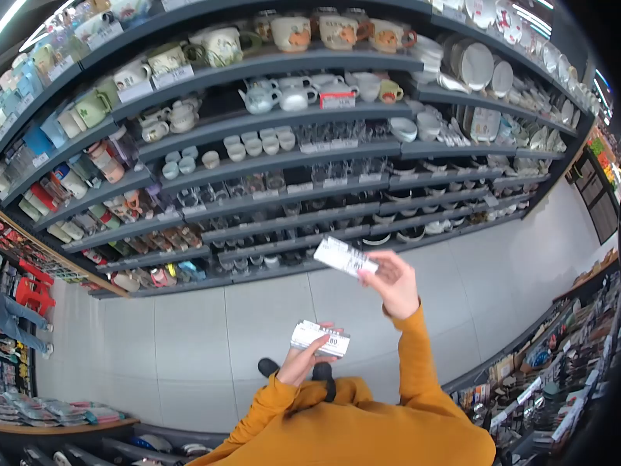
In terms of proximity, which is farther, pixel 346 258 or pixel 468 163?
pixel 468 163

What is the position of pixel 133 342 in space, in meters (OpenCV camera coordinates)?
(-1.358, 0.875, 1.332)

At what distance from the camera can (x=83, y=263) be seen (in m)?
0.980

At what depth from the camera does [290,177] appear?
3.065ft

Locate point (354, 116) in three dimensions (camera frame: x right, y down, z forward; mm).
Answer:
(180, -439, 818)

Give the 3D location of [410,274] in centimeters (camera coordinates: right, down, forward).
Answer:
(15.6, 6.1, 34.1)

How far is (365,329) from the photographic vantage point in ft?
5.134

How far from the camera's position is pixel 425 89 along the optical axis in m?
0.604

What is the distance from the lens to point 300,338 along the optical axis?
399 millimetres

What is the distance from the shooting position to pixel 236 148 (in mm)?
741

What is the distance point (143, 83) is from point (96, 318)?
6.952 feet

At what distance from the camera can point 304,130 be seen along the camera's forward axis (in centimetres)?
78.1

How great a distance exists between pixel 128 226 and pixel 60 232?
18.48 inches

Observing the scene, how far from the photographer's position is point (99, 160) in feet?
1.764

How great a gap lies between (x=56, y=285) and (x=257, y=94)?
2.953 meters

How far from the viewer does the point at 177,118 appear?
21.54 inches

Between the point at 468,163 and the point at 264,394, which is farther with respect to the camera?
the point at 468,163

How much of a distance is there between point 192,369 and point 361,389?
1298 mm

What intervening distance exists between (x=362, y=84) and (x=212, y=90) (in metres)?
0.544

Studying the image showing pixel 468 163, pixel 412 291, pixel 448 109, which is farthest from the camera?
pixel 468 163

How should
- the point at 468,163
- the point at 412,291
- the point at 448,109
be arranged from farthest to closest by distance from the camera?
the point at 468,163, the point at 448,109, the point at 412,291

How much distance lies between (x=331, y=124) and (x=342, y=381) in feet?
2.778
